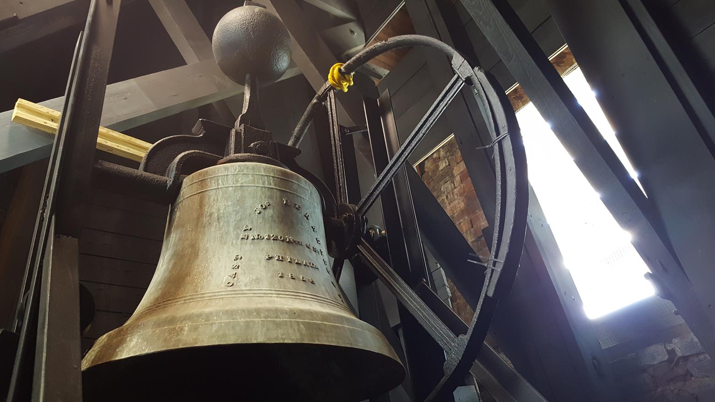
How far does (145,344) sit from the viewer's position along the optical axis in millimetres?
746

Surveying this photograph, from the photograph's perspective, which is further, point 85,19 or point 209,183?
point 85,19

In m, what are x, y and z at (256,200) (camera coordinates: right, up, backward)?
(-0.22, 0.00, -1.05)

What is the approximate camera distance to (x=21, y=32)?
1.75m

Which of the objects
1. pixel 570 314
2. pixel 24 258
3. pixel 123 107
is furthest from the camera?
pixel 24 258

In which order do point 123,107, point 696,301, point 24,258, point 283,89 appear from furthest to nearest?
point 283,89 → point 24,258 → point 123,107 → point 696,301

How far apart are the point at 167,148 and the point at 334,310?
0.60 meters

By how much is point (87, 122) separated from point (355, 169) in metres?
0.86

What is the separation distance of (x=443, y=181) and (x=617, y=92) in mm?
1625

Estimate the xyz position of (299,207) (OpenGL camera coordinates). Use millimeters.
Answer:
(-129, -15, -1099)

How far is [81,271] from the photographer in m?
2.20

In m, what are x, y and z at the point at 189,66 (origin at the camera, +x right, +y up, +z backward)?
(-0.69, 0.55, -2.00)

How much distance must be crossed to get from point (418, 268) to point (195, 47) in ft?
4.76

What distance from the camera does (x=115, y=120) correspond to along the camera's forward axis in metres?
1.72

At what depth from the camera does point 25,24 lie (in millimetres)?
1721

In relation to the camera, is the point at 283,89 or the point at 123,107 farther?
the point at 283,89

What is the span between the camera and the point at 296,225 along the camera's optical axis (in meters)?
1.06

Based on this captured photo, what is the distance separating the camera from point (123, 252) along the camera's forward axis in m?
2.39

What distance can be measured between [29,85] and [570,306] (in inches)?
108

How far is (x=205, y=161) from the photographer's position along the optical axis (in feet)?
3.81

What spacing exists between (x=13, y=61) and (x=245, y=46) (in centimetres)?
188

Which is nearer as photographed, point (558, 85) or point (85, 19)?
point (558, 85)

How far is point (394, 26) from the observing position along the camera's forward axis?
7.56 feet
